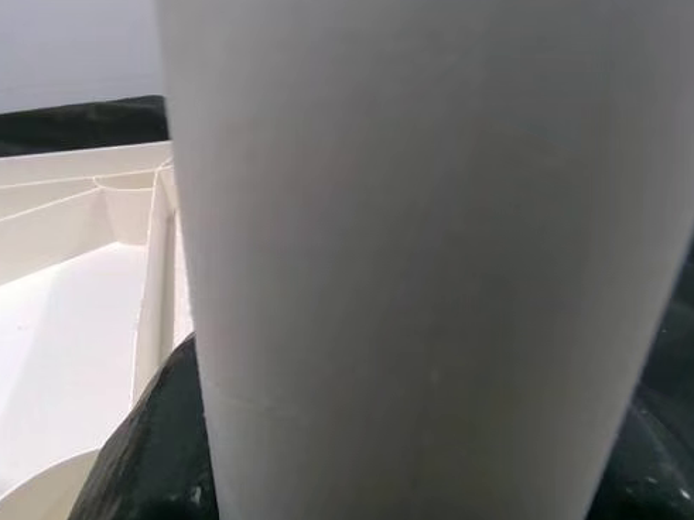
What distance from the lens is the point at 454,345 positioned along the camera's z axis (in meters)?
0.053

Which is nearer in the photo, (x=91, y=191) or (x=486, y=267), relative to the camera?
(x=486, y=267)

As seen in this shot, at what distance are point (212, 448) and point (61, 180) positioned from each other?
26.6 cm

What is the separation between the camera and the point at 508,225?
0.048 metres

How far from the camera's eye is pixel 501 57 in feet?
0.143

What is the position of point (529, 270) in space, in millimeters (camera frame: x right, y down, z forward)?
(16, 1, 50)

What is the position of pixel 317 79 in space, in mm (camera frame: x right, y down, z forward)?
(-2, -14, 44)

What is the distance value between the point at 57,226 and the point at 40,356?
8.1 cm

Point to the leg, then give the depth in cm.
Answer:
[423, 219], 4.8 cm

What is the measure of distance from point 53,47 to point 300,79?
0.498m

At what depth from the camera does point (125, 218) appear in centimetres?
26.4

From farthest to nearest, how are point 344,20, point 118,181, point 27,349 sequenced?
point 118,181
point 27,349
point 344,20

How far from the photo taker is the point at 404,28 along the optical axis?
4.2 centimetres

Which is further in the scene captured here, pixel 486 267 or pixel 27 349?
pixel 27 349

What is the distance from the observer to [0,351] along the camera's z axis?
202 mm

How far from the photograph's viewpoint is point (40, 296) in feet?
0.775

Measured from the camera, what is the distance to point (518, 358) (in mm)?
54
